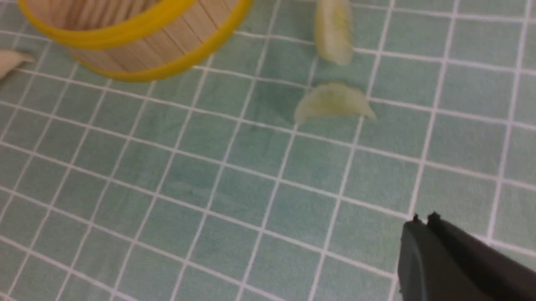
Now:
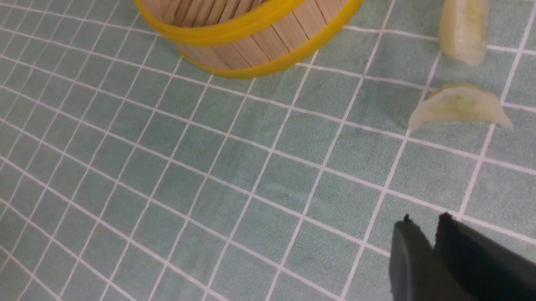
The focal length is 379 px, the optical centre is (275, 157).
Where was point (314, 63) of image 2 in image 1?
[210, 66]
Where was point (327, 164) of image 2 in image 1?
[227, 160]
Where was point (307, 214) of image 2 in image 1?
[211, 208]
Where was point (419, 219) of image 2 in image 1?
[307, 203]
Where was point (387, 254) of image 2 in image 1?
[282, 237]
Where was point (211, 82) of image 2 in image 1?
[109, 86]
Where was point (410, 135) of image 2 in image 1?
[297, 129]
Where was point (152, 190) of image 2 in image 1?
[52, 198]
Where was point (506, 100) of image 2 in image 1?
[371, 95]
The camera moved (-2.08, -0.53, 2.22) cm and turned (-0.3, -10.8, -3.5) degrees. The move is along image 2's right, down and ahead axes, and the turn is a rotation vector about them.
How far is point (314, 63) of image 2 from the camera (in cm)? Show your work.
Match in image 1: (210, 66)
Lens distortion: small
Corrected for the turn = (210, 66) rotated by (0.3, 10.8, 3.5) degrees = (288, 63)
Disparity in x = 288 − 314 = -26 px
Pixels from centre = 288 − 275 = 13 px
Depth = (focal length × move right − pixels from centre × move ahead) / disparity = (379 × (-2.08) − 13 × 2.22) / (-26) = (-788.32 − 28.86) / (-26) = -817.18 / (-26) = 31.4 cm
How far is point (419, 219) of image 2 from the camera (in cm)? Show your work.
Match in image 1: (307, 203)
Lens distortion: small
Corrected for the turn = (307, 203) rotated by (0.3, 10.8, 3.5) degrees = (378, 207)
Disparity in x = 378 − 419 = -41 px
Pixels from centre = 378 − 275 = 103 px
Depth = (focal length × move right − pixels from centre × move ahead) / disparity = (379 × (-2.08) − 103 × 2.22) / (-41) = (-788.32 − 228.66) / (-41) = -1016.98 / (-41) = 24.8 cm
